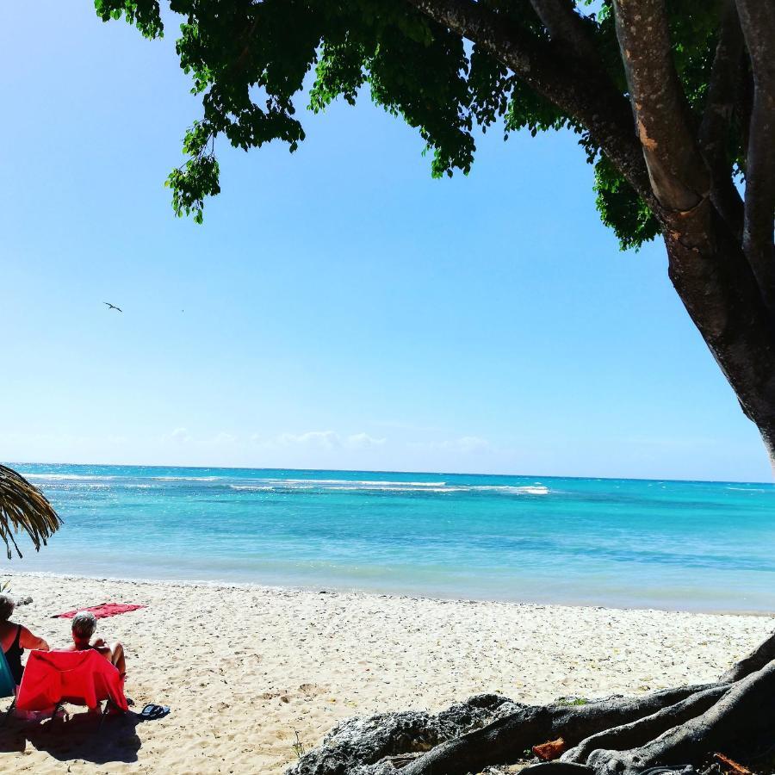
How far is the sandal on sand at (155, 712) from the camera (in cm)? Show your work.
Opposite edges: (137, 714), (170, 712)
Actual size ~ 29.6 cm
Apparent size = sqrt((170 - 137)**2 + (714 - 712)**2) = 33 px
Focal length ~ 590 px
Distance = focal length * actual size / apparent size = 590 * 29.6 / 33 = 529.2 cm
